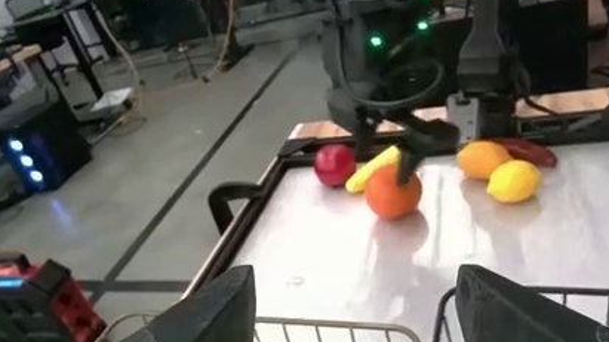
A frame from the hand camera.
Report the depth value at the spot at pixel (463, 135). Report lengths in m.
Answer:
0.784m
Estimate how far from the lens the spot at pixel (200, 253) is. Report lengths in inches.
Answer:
89.6in
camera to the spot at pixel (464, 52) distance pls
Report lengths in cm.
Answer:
68.6cm
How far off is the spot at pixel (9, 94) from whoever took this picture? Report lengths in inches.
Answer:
144.6in
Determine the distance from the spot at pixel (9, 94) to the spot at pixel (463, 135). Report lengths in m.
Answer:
3.844m
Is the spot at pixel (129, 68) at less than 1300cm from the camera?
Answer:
yes
